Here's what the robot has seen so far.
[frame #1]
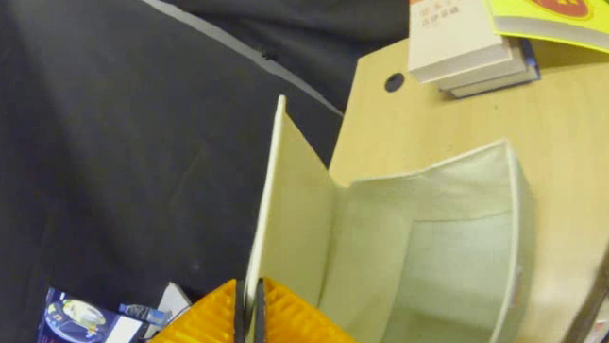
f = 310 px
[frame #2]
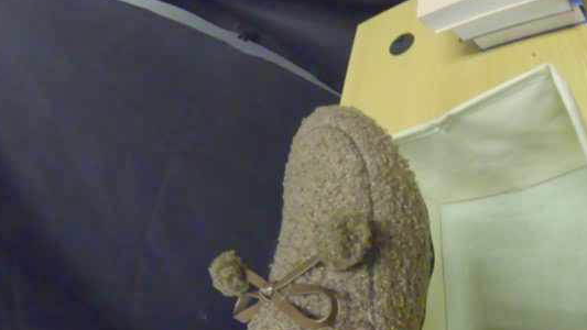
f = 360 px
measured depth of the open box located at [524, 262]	30 cm
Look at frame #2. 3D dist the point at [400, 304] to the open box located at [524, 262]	27 cm
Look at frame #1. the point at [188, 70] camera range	86 cm
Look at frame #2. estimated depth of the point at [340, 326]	12 cm
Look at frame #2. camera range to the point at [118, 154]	81 cm
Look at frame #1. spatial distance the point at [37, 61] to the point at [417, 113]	103 cm
